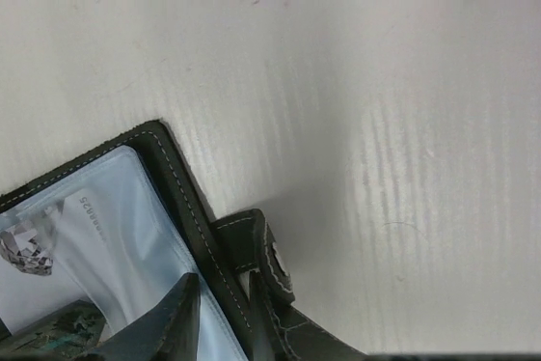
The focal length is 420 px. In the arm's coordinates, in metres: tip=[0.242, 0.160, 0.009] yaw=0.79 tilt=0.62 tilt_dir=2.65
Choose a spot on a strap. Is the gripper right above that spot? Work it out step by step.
Strap: at (242, 231)
Spot straight below the gripper: (223, 280)
Error right in the picture ≈ 0.006 m
Error up in the picture ≈ 0.019 m
Picture right, in the arm's axes = (cos(yaw), sin(yaw)) = (cos(0.79), sin(0.79)) = (0.704, 0.710)
Picture up, in the arm's axes = (-sin(yaw), cos(yaw)) = (-0.710, 0.704)
Move = error right * picture right + error up * picture up = 0.006 * (0.704, 0.710) + 0.019 * (-0.710, 0.704) = (-0.009, 0.018) m
Goal = tip + move = (0.242, 0.160) + (-0.009, 0.018) = (0.233, 0.178) m
Length of the move = sqrt((-0.009)^2 + 0.018^2) = 0.02012 m
Lined up (within 0.02 m)? 0.02012 >= 0.02, so no
